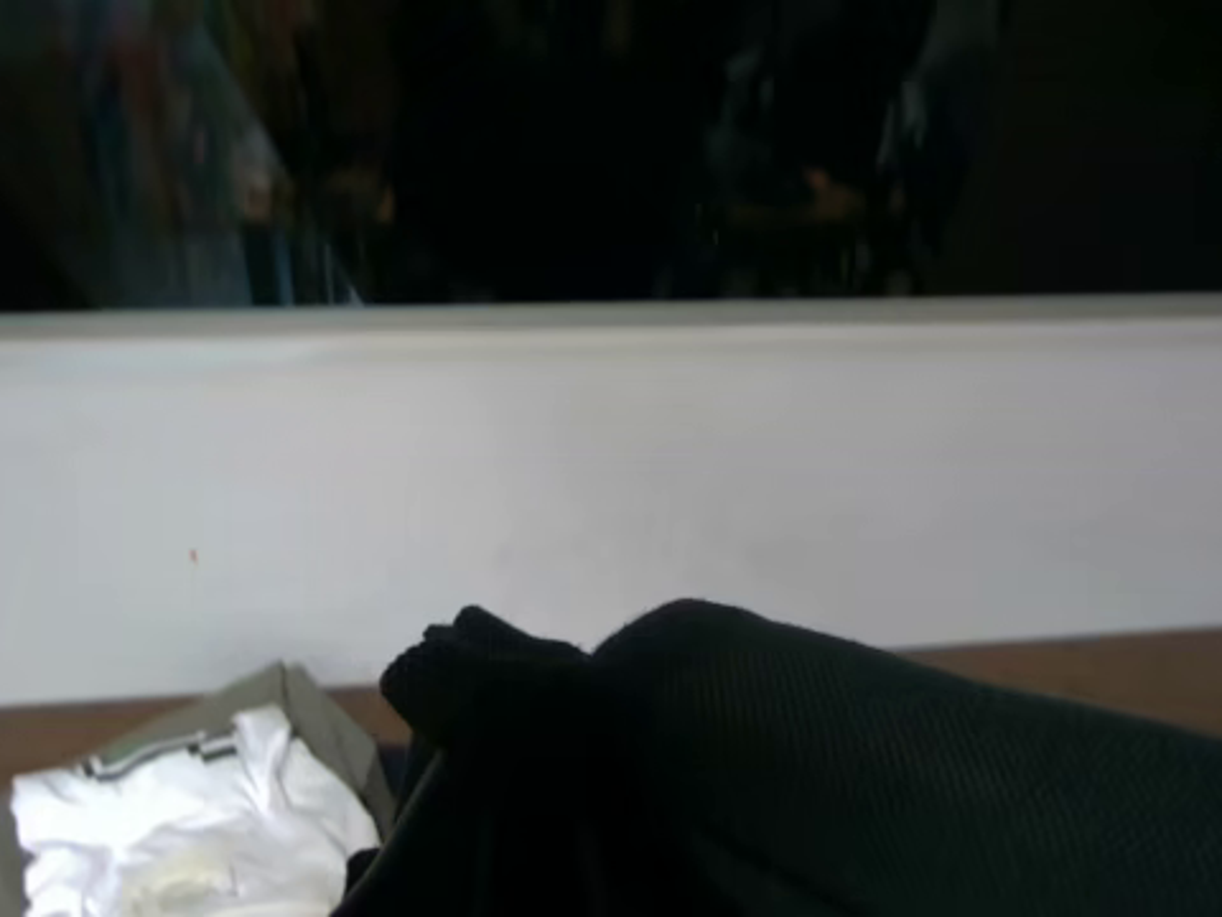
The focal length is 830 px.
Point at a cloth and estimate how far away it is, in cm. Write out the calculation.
Pixel: (215, 829)
Edges: (14, 811), (365, 811)
Size in the image = 365 − 14 = 351 px
Physical size ≈ 23.6 cm
Depth = focal length × physical size / size in the image = 830 × 23.6 / 351 = 55.8 cm
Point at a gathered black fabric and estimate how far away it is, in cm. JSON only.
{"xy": [617, 816], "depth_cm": 6.8}
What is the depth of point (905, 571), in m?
0.844
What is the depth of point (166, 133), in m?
0.633
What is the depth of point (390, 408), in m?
0.684
